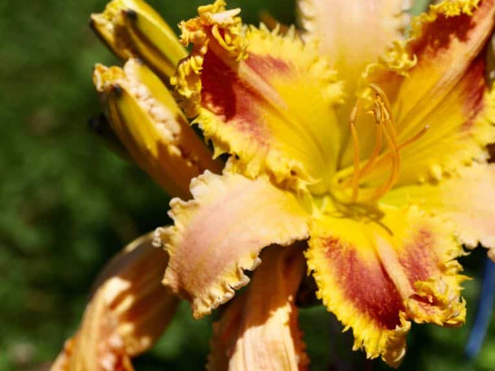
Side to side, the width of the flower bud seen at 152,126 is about two centimetres.
